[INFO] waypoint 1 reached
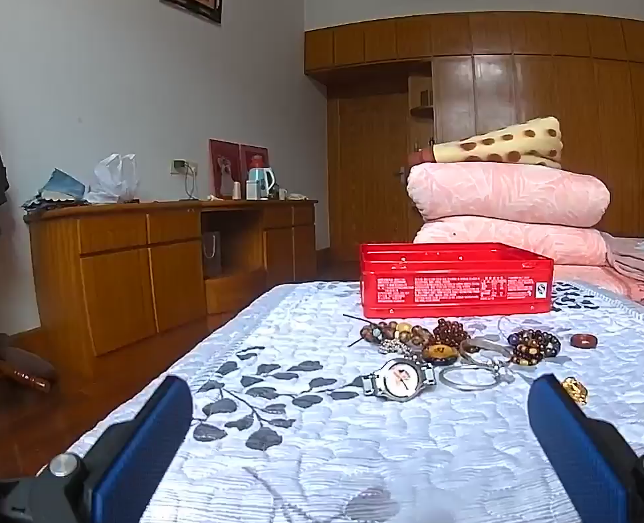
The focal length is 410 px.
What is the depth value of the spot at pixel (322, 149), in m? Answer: about 4.54 m
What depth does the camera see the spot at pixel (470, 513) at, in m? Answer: about 0.15 m
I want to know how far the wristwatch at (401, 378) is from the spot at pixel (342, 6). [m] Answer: about 4.53 m
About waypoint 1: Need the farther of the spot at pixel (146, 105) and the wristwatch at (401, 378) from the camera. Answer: the spot at pixel (146, 105)
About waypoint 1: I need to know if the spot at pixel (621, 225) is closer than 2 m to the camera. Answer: no
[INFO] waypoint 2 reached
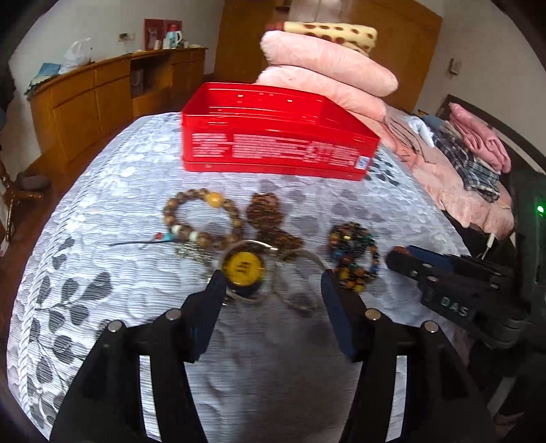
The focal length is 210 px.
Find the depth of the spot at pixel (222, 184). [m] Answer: about 0.22 m
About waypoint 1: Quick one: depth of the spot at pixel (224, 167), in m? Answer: about 2.97 m
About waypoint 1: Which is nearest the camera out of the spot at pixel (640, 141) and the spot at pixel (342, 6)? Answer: the spot at pixel (640, 141)
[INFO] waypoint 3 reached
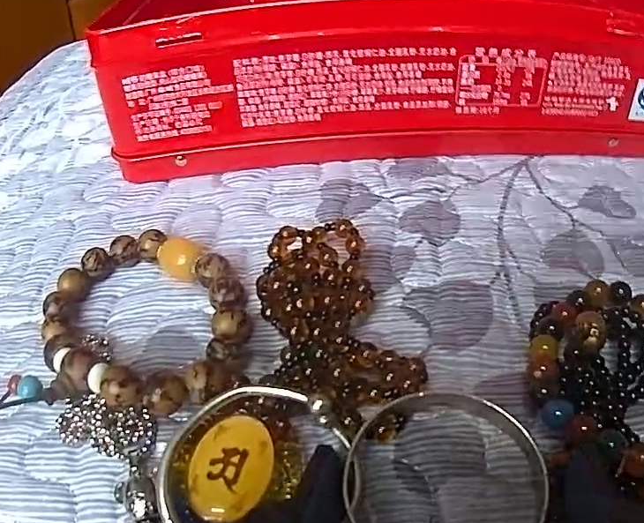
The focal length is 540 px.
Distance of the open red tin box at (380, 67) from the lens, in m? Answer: about 0.19 m
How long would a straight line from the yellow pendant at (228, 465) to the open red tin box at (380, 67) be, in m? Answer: about 0.14 m
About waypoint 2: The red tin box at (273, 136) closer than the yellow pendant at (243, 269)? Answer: no
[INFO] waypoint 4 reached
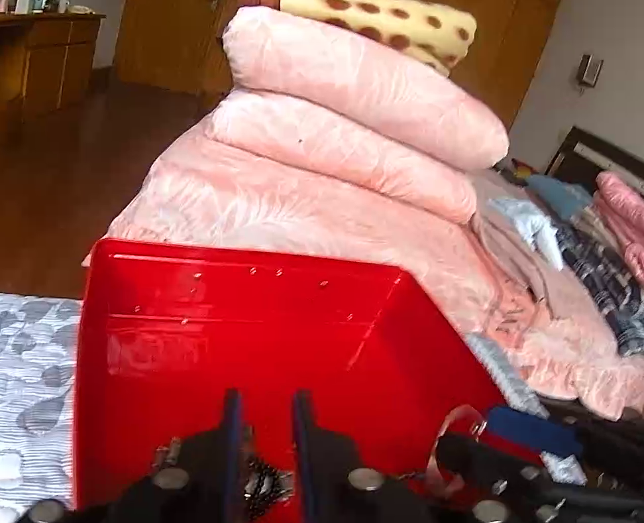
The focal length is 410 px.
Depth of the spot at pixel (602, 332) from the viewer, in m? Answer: about 0.86 m
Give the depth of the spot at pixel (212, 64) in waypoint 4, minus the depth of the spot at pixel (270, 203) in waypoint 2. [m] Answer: 3.13 m
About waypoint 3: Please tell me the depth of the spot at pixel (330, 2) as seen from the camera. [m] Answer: about 0.17 m
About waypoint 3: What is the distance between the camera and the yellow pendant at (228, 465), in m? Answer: about 0.12 m
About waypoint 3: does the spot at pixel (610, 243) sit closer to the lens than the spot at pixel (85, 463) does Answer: no
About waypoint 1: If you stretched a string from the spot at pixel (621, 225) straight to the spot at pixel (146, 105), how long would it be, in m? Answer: about 3.88 m
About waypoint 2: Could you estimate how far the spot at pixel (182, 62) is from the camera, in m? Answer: about 1.65 m
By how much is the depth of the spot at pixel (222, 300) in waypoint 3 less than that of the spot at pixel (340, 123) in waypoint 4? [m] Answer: 0.66 m
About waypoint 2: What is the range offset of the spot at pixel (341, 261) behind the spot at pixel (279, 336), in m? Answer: about 0.04 m
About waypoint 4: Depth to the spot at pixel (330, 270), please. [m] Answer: about 0.32 m
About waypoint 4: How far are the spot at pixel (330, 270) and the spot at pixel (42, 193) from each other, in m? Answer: about 1.40 m
